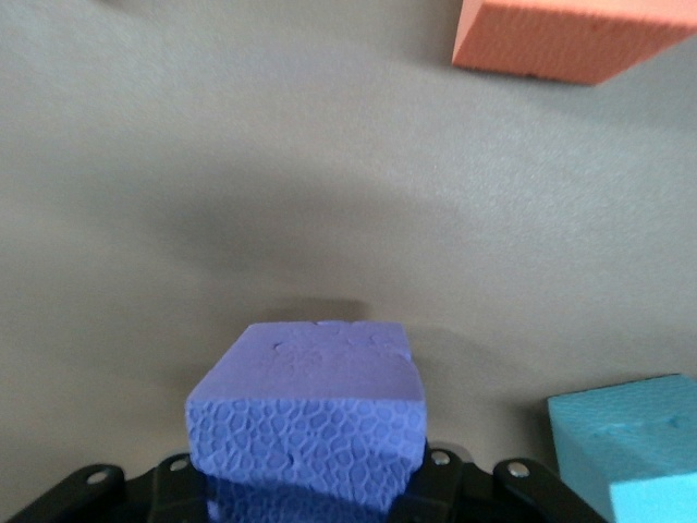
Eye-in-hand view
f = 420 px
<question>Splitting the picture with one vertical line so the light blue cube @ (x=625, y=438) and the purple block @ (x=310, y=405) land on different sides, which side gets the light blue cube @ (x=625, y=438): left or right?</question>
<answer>right</answer>
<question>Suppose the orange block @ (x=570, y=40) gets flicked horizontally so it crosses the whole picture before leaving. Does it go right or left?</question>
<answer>left</answer>
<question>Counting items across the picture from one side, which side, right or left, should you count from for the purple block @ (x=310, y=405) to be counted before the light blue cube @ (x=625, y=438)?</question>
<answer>left</answer>
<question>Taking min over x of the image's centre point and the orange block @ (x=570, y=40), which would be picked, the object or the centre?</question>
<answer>the centre</answer>
